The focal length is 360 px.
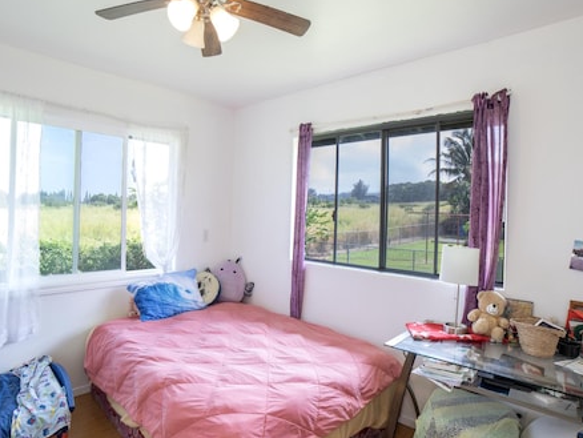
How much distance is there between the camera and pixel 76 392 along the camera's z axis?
2867mm

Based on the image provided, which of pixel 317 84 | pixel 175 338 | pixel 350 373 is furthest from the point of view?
pixel 317 84

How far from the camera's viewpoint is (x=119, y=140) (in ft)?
10.2

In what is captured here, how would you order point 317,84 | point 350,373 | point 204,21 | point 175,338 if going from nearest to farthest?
point 204,21, point 350,373, point 175,338, point 317,84

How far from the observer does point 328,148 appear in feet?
10.7

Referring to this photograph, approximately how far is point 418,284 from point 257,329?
1251 mm

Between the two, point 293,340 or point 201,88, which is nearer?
point 293,340

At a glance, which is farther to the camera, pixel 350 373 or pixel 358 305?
pixel 358 305

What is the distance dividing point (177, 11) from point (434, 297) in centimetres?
226

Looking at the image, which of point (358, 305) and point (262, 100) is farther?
point (262, 100)

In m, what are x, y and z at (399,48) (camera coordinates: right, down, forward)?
(0.73, -1.16, 2.40)

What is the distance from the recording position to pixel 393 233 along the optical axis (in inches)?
112

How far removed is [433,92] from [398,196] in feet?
2.61

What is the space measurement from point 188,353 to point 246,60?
209cm

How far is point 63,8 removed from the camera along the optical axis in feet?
6.47

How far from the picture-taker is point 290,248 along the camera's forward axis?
3382mm

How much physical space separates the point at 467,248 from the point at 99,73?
3077 mm

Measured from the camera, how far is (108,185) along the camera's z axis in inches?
121

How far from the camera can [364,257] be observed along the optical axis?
3.01 metres

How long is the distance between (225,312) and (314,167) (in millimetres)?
1558

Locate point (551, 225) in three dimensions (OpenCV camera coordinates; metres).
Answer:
(1.50, 0.03, 2.08)

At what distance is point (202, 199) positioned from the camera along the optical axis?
3689 millimetres

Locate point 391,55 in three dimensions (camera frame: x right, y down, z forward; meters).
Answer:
(0.71, -1.16, 2.50)
